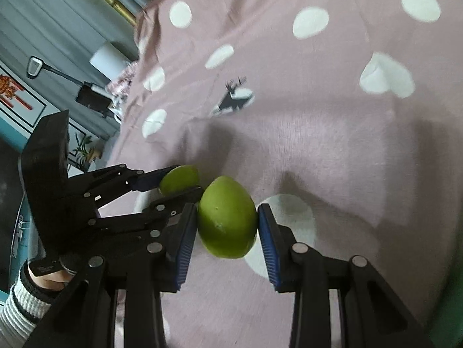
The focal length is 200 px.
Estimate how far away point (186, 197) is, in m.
0.175
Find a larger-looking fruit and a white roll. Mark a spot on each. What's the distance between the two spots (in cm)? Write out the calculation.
Larger-looking fruit: pixel (227, 222), depth ≈ 11.0 cm
White roll: pixel (108, 59), depth ≈ 86.5 cm
Gap across the image ≈ 87.3 cm
Depth gap = 86.5 - 11.0 = 75.5 cm
Distance = √(gap across the image² + depth gap²) = √(87.3² + 75.5²) = 115.4 cm
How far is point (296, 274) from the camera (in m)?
0.068
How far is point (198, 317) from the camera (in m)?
0.147
